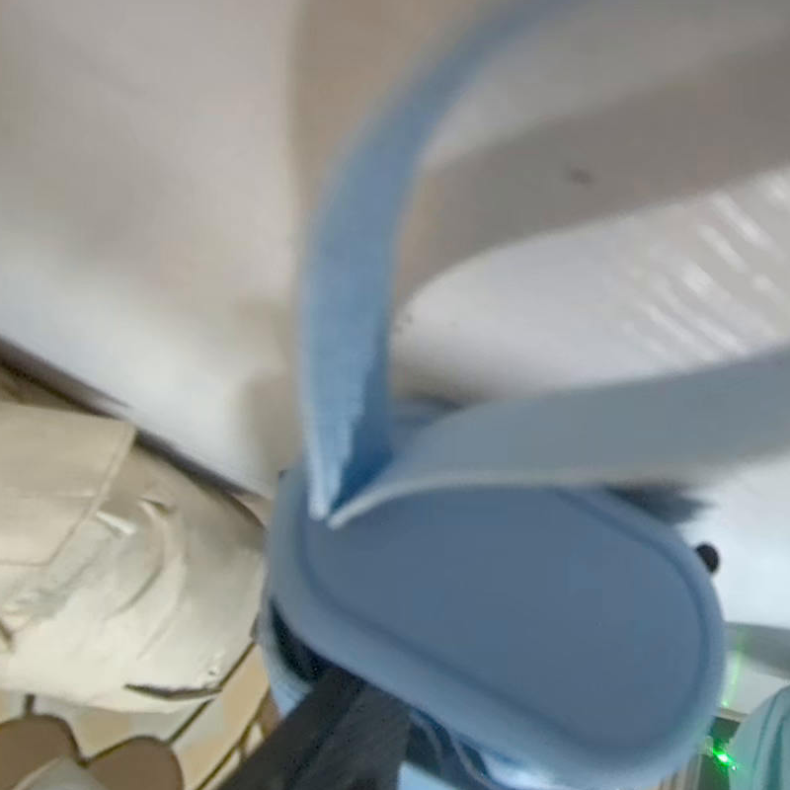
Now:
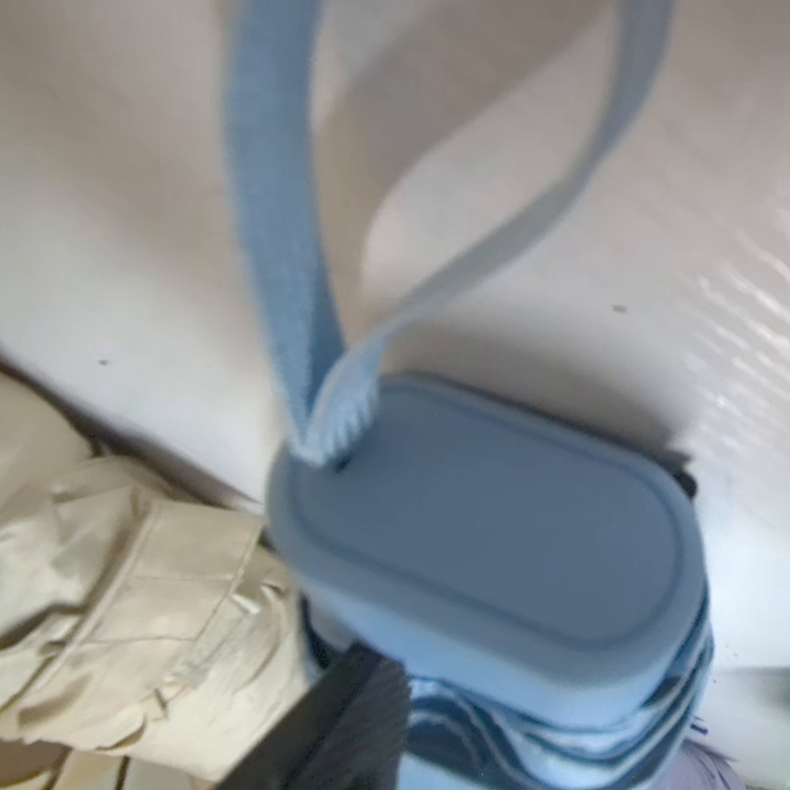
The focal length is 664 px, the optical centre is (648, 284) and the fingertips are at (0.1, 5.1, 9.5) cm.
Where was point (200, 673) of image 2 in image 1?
[57, 601]
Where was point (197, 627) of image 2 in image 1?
[48, 550]
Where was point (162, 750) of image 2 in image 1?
[16, 680]
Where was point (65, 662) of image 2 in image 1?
out of view
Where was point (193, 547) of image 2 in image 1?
[34, 458]
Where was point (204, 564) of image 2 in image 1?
[53, 478]
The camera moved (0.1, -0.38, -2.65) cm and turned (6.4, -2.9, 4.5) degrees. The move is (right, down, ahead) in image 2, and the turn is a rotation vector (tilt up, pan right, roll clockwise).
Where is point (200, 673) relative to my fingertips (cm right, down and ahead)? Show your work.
Same point in image 1: (57, 601)
Lens distortion: small
Without the rotation = (57, 601) rotated by (-6.4, 2.9, -4.5) degrees = (109, 728)
Disparity in x = 109 - 200 = -91 px
Pixels from centre = 109 - 648 = -539 px
Depth = (focal length * move right - pixels from centre * move ahead) / disparity = (664 * 0.1 - (-539) * (-2.65)) / (-91) = (66.4 - 1428.35) / (-91) = -1361.95 / (-91) = 15.0 cm
Right of the camera ≈ -10.2 cm
Down from the camera ≈ 8.3 cm
Offset = (right, down, depth) - fingertips = (-10.2, 8.3, 15.0) - (0.1, 5.1, 9.5) = (-10.3, 3.2, 5.5) cm
Between the fingers? no
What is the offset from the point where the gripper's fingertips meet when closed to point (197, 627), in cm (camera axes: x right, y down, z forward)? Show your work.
Same point in image 1: (48, 550)
Lens distortion: small
Without the rotation = (48, 550) rotated by (-6.4, 2.9, -4.5) degrees = (101, 673)
Disparity in x = 101 - 197 = -96 px
Pixels from centre = 101 - 648 = -547 px
Depth = (focal length * move right - pixels from centre * move ahead) / disparity = (664 * 0.1 - (-547) * (-2.65)) / (-96) = (66.4 - 1449.55) / (-96) = -1383.15 / (-96) = 14.4 cm
Right of the camera ≈ -9.8 cm
Down from the camera ≈ 7.0 cm
Offset = (right, down, depth) - fingertips = (-9.8, 7.0, 14.4) - (0.1, 5.1, 9.5) = (-9.9, 1.9, 4.9) cm
Between the fingers? no
